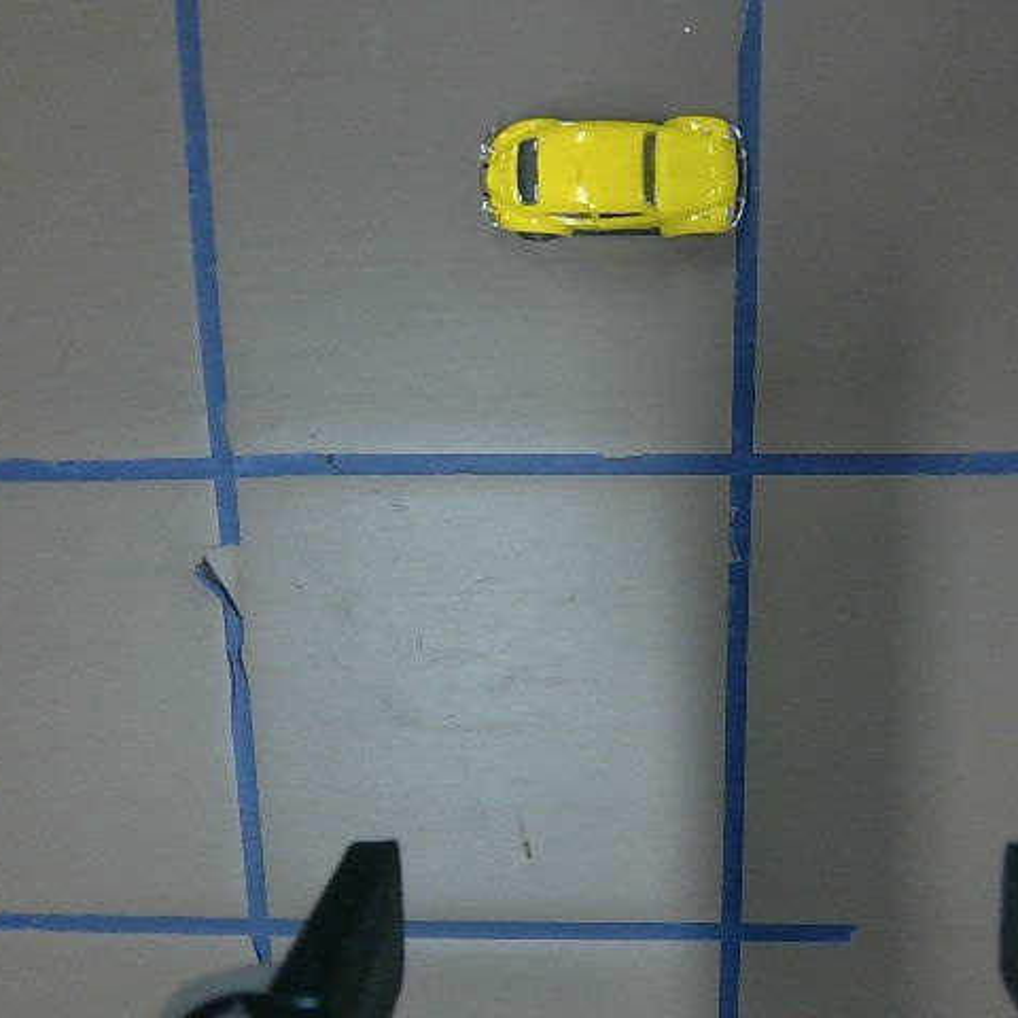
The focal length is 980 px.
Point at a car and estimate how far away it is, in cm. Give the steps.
Location: (558, 179)
Edges: (480, 181), (745, 174)
Size in pixels = √((745 - 480)² + (181 - 174)²) = 265 px
True size ≈ 11.3 cm
Distance from the camera = focal length · true size / size in pixels = 980 · 11.3 / 265 = 41.8 cm
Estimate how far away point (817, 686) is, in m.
0.474
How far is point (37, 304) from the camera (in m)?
0.445
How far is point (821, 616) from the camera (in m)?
0.468
